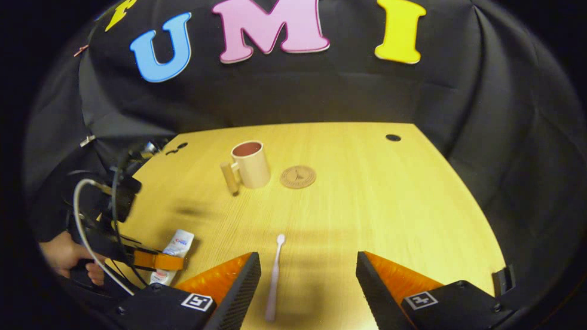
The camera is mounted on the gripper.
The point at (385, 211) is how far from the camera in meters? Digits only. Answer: 0.339
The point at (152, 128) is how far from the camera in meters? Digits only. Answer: 0.748
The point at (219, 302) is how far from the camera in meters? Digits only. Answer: 0.072
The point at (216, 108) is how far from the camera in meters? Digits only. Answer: 0.692
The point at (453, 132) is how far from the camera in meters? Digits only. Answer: 0.593
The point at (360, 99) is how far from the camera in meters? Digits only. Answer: 0.633
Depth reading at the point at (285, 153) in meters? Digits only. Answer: 0.563
